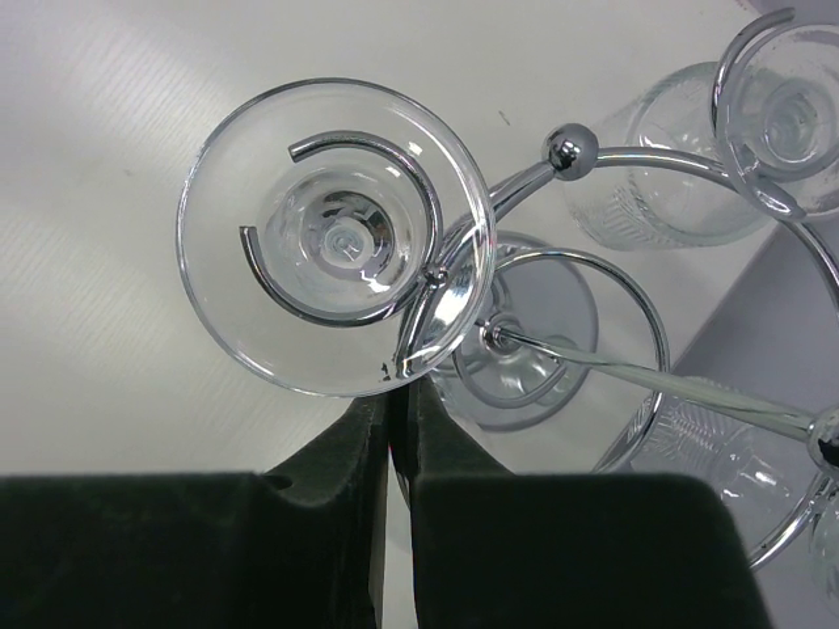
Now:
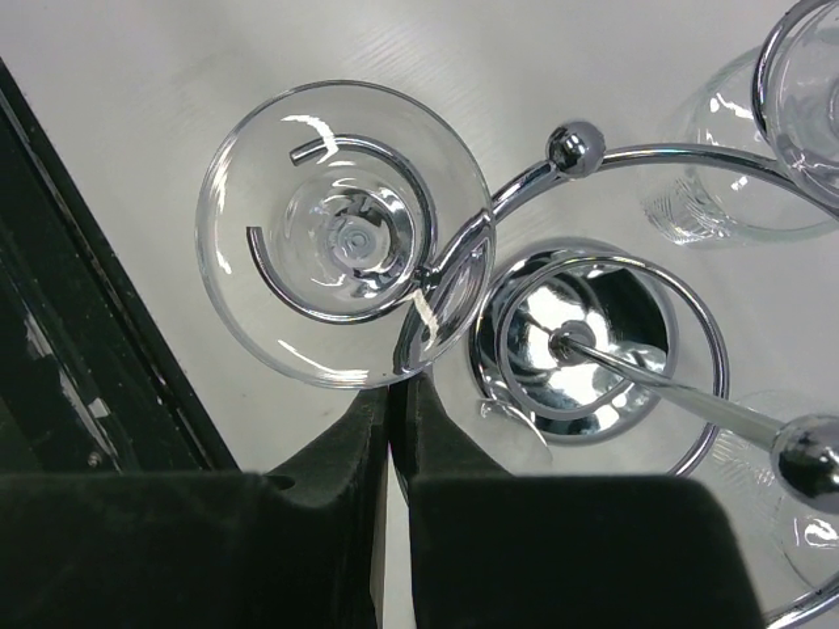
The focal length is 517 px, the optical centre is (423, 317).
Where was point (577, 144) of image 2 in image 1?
moved
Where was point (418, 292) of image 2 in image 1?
moved
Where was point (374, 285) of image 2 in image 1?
moved
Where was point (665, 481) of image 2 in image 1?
on the gripper
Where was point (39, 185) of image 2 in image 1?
out of view
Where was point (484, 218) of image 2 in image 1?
moved
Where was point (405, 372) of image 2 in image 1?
moved
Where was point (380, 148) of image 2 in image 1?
moved
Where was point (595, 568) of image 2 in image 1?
on the gripper
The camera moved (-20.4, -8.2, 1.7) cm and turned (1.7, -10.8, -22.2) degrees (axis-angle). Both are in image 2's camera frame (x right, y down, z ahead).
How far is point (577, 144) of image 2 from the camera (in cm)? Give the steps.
Same point in image 1: it moved, so can't triangulate
Depth by eye ≈ 12.3 cm
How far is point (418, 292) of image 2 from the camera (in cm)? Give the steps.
Same point in image 1: it moved, so can't triangulate
Depth by eye ≈ 12.9 cm
